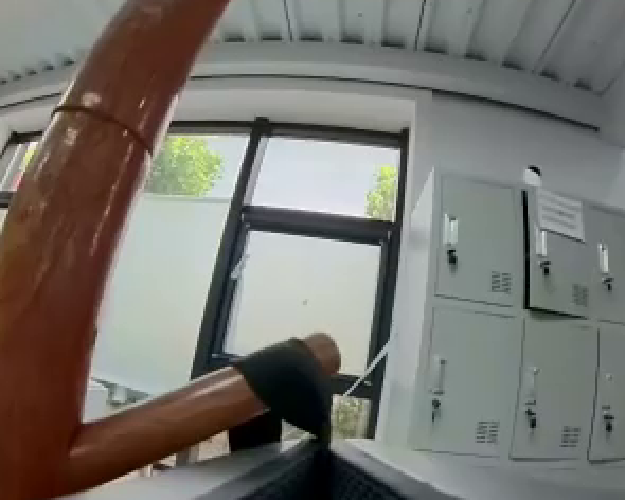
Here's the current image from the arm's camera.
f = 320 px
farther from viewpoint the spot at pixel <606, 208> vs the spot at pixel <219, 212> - the spot at pixel <219, 212>
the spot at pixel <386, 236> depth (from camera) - 1.73 m
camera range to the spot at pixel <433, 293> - 0.90 m
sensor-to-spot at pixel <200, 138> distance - 2.14 m
